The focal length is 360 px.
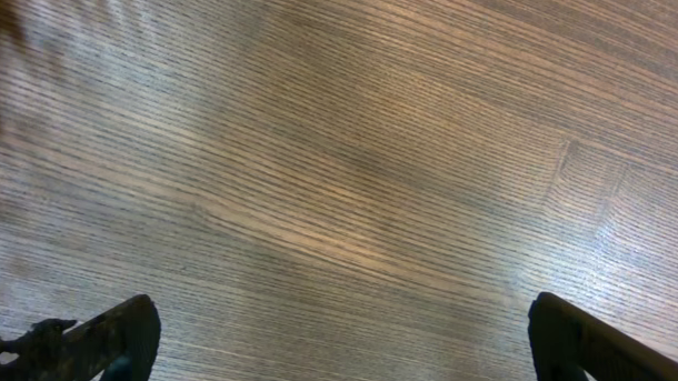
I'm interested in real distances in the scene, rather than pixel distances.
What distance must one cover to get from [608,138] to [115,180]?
24.4 cm

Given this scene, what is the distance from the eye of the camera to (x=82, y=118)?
0.509 ft

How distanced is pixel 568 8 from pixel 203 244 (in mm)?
213

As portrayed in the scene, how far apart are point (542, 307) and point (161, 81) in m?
0.164

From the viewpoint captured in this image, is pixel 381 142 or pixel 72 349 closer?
pixel 72 349

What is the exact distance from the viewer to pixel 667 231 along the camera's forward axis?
0.197 m

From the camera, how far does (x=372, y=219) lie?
17.5 centimetres

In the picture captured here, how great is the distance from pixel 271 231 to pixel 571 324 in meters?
0.125

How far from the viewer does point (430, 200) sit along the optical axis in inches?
7.00

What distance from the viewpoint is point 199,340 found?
17.1 cm

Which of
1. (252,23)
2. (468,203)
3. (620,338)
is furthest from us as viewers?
(468,203)

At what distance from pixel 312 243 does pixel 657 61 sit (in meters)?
0.205

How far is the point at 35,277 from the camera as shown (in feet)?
0.523

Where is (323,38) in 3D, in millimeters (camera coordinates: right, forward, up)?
(-7, 164, 69)

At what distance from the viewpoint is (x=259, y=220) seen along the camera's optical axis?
0.169m

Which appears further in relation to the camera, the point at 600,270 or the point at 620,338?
the point at 600,270

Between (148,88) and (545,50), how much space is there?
19.0 centimetres

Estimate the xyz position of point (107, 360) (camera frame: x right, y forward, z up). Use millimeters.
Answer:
(-50, 78, -36)

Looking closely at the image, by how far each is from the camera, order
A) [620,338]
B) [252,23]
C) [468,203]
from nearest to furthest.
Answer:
[620,338] < [252,23] < [468,203]

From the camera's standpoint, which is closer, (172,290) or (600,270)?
(172,290)

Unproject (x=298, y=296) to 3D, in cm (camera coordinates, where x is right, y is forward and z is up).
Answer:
(-1.9, 17.5, -5.1)

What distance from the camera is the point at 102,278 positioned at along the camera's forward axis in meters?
0.163

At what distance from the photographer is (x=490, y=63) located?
175 millimetres
